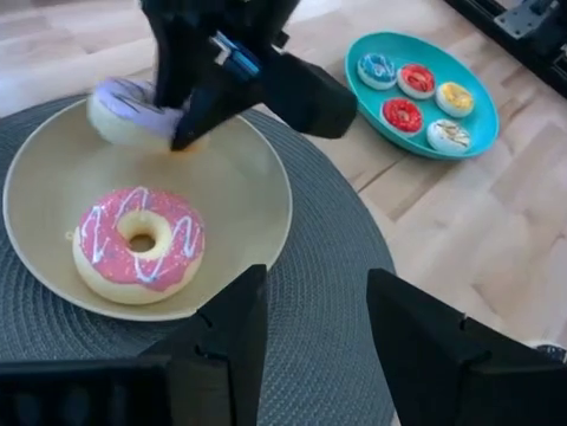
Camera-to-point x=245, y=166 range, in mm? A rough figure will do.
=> 333
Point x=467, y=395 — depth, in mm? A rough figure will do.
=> 60
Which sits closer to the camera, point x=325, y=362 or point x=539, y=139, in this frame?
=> point x=325, y=362
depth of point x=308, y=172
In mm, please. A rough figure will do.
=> 367
